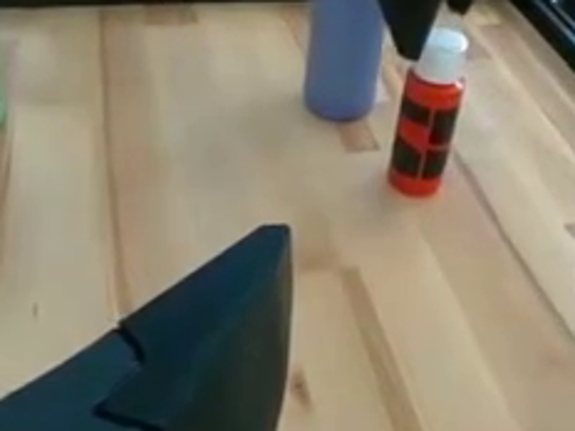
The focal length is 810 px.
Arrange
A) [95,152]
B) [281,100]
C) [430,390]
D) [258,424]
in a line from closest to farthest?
[258,424]
[430,390]
[95,152]
[281,100]

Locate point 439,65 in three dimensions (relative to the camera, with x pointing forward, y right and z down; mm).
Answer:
(428, 83, -82)

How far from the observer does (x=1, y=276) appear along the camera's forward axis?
0.416 metres

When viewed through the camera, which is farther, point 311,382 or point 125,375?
point 311,382

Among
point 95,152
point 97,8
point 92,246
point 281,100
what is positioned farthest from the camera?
point 97,8

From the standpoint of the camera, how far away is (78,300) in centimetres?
40.7

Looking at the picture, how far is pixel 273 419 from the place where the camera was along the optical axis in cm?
9.8

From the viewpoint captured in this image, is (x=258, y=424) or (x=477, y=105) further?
(x=477, y=105)

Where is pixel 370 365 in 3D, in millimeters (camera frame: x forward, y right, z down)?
(387, 40, 70)

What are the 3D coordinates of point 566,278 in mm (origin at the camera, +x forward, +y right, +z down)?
(436, 154, 35)

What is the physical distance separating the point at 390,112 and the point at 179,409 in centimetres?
49.3

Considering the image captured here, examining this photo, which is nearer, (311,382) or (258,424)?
(258,424)

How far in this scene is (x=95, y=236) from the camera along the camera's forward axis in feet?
1.444

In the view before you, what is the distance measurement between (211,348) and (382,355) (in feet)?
1.071

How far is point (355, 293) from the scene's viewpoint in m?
0.420

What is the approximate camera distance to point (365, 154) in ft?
1.662

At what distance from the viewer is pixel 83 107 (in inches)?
20.68

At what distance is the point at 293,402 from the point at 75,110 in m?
0.253

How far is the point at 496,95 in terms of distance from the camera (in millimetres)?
571

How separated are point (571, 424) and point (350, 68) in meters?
0.252

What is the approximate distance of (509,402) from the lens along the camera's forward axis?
14.78 inches

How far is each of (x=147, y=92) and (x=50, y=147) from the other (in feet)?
0.260

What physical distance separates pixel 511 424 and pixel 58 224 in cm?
25.2
